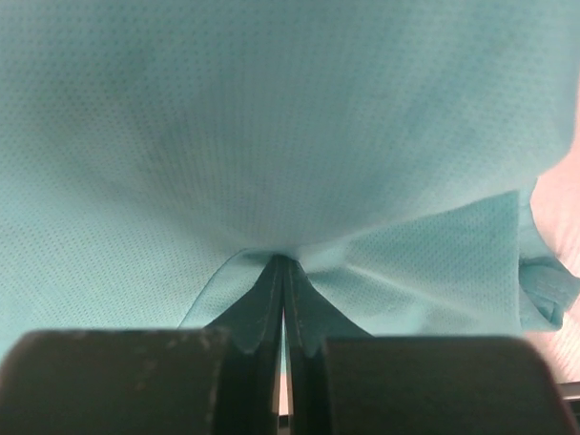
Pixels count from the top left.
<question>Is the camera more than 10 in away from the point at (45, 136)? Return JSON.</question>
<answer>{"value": false}</answer>
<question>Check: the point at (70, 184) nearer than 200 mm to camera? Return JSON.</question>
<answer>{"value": true}</answer>
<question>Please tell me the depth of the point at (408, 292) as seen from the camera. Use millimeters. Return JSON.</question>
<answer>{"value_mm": 149}</answer>
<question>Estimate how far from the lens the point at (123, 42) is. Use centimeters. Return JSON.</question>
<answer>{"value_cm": 8.8}</answer>
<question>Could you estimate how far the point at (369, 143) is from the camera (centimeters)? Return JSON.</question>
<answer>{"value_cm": 10.8}</answer>
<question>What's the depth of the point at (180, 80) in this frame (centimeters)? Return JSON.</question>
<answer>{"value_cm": 9.5}</answer>
